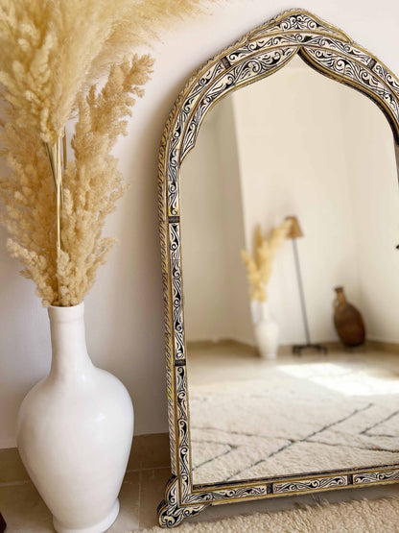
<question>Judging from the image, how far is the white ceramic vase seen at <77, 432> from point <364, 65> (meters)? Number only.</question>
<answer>1.12</answer>
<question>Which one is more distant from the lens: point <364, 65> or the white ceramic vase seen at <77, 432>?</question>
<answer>point <364, 65></answer>
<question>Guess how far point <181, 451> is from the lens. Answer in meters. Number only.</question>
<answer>1.50</answer>
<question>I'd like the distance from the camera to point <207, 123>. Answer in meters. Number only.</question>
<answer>1.58</answer>
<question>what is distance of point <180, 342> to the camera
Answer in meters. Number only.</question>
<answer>1.51</answer>
